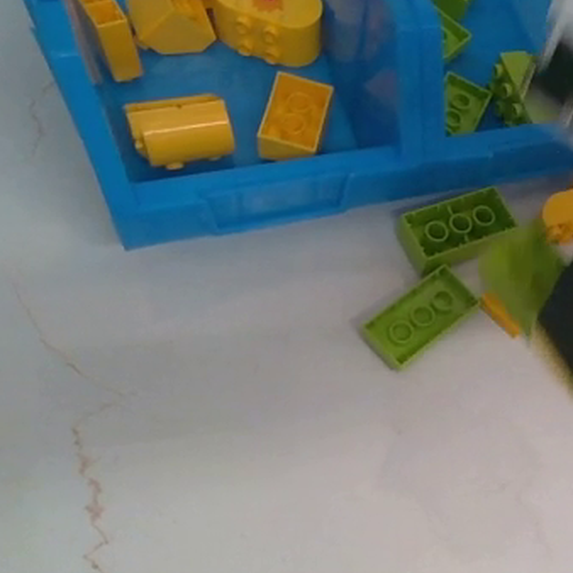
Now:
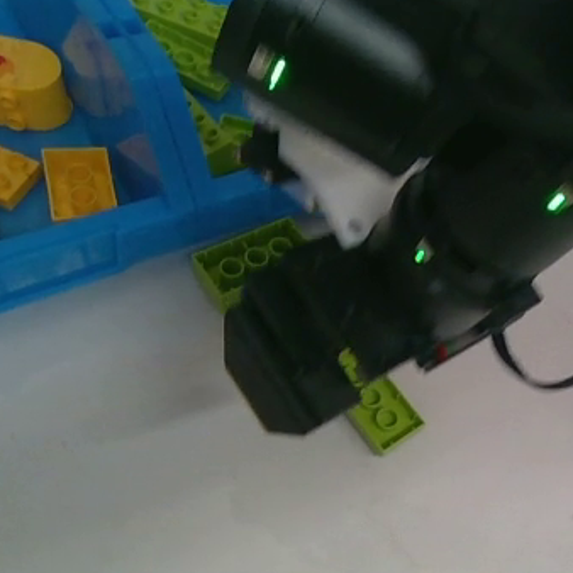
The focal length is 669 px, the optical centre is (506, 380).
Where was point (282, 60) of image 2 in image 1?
moved
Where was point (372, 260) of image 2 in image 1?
moved
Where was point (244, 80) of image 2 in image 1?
moved
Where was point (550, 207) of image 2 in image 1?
moved
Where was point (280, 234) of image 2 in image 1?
[485, 203]
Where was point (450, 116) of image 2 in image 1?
moved
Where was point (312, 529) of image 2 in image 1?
[465, 501]
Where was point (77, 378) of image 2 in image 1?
[280, 307]
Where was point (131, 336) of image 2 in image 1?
[333, 276]
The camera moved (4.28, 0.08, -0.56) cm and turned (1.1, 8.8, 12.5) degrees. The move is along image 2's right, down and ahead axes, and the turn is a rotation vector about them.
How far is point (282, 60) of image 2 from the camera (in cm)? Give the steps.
Match in image 1: it moved, so can't triangulate
Depth by eye ≈ 16.6 cm
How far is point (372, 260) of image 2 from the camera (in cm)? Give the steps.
Match in image 1: it moved, so can't triangulate
Depth by eye ≈ 25.3 cm
